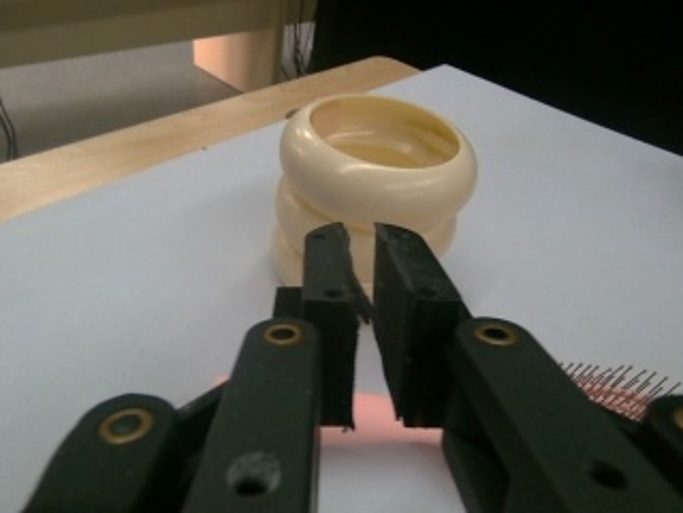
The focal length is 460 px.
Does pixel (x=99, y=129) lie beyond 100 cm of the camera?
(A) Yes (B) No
A
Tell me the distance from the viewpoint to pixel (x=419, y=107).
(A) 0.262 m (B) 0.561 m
A
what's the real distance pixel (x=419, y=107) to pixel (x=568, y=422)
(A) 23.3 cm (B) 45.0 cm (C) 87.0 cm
A
